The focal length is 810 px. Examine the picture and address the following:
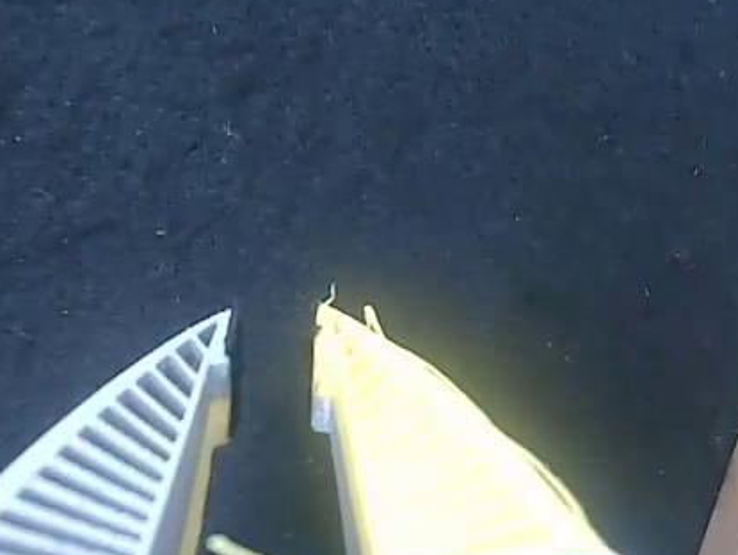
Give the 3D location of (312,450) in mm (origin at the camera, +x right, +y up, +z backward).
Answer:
(-11, -34, -161)

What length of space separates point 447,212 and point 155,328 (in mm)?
68

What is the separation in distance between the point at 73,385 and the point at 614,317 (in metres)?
0.115

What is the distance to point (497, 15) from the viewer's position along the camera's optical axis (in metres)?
0.196

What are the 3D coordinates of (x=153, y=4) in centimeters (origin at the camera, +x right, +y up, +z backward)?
(-4.7, 6.0, -17.1)

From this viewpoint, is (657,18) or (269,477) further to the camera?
(657,18)

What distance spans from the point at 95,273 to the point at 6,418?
0.031m

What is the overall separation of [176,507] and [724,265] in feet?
0.482

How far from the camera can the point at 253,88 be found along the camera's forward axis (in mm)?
174

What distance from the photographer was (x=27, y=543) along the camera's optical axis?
0.084 m

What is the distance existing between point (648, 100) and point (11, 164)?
0.148m

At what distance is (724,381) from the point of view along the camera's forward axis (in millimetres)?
186

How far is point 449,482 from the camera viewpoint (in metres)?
0.096

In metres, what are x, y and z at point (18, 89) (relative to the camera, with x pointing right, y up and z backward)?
(-0.071, 0.038, -0.160)

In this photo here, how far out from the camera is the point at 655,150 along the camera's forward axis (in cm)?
19.8

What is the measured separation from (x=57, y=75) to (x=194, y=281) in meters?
0.052

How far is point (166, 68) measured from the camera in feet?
0.555

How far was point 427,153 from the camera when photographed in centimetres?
18.2

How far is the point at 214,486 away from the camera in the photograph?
155 mm

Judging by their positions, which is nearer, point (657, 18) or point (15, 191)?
point (15, 191)
